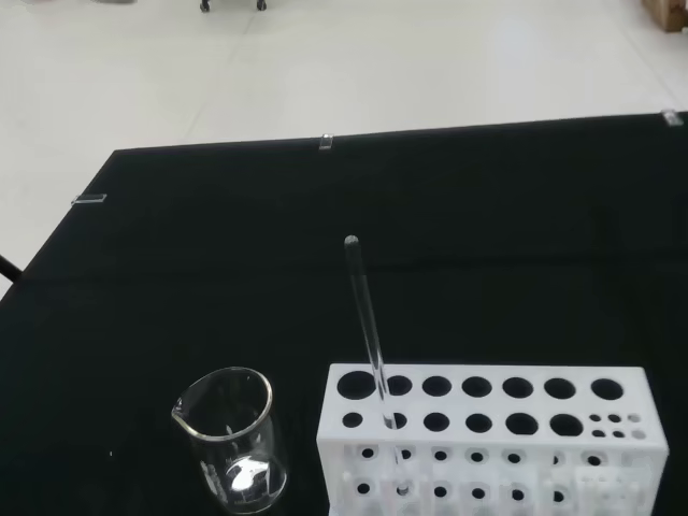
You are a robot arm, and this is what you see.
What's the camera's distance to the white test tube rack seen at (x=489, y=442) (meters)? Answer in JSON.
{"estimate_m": 0.43}
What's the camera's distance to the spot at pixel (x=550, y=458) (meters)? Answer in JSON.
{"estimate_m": 0.44}
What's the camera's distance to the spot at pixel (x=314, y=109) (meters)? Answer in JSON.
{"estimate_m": 2.63}
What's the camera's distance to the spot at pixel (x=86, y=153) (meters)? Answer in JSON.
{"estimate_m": 2.49}
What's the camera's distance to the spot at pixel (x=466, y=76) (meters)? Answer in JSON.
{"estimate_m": 2.77}
